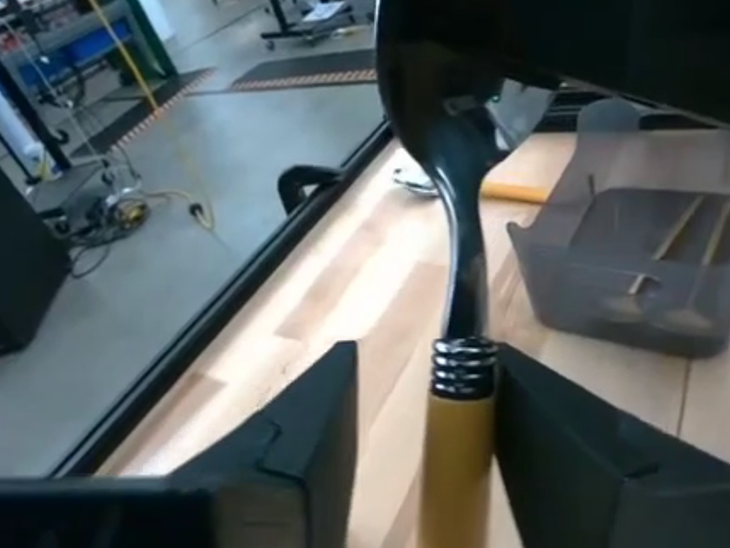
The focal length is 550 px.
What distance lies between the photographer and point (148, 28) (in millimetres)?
4579

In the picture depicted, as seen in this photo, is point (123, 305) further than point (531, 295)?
Yes

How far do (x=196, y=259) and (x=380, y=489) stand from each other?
2.152m

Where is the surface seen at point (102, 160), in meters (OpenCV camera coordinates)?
(-1.580, -0.683, 3.320)

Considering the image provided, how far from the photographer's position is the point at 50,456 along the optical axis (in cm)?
167.8

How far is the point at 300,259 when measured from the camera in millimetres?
544

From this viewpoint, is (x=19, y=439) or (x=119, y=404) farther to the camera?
(x=19, y=439)

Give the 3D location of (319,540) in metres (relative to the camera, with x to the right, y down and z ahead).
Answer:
(-0.005, 0.032, 0.066)

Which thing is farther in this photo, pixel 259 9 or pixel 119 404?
pixel 259 9

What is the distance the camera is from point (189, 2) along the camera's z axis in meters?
5.445

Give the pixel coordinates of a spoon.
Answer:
(456, 264)

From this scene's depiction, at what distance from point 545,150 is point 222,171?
8.677 feet

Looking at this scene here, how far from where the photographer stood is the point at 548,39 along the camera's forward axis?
87 millimetres

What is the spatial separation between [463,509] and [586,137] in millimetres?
423

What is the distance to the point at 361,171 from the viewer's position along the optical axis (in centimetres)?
64.4

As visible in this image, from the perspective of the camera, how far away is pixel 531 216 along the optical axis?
491 mm

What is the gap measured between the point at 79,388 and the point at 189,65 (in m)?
3.818

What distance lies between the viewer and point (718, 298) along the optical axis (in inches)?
11.83
